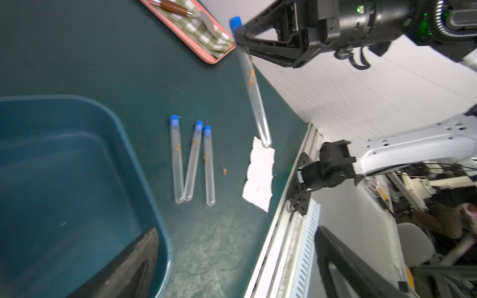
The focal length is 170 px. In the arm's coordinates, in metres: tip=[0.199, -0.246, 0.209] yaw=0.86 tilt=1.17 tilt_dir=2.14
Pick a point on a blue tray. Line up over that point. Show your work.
Blue tray: pixel (78, 206)
Going straight down, the gripper lands at: (170, 253)
Gap right in the picture ~ -0.105 m
Gap up in the picture ~ 0.047 m
Picture right, in the arm's axes = (cos(yaw), sin(yaw)) = (cos(0.86), sin(0.86)) = (0.652, 0.758)
Picture up, in the arm's axes = (-sin(yaw), cos(yaw)) = (-0.758, 0.652)
Move = gap right * picture right + gap up * picture up = -0.105 * (0.652, 0.758) + 0.047 * (-0.758, 0.652) = (-0.104, -0.049) m
New position = tip + move = (0.199, -0.246) + (-0.104, -0.049) = (0.095, -0.295) m
Length of the move = sqrt((-0.104)**2 + (-0.049)**2) = 0.115 m
Already lined up (within 0.02 m)? 0.115 >= 0.02, so no
